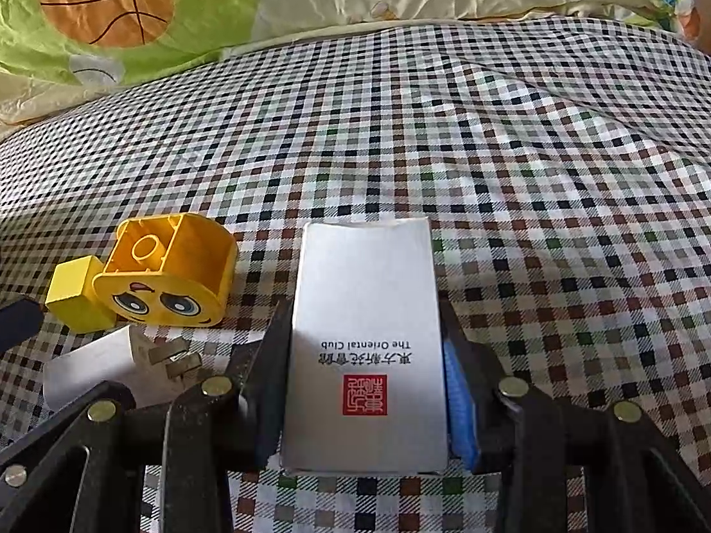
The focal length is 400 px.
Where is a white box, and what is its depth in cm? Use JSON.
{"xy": [365, 397], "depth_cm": 8.9}
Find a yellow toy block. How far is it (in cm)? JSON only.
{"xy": [73, 301], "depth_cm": 14.2}
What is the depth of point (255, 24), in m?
0.34
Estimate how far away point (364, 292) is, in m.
0.11
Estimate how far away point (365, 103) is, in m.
0.27
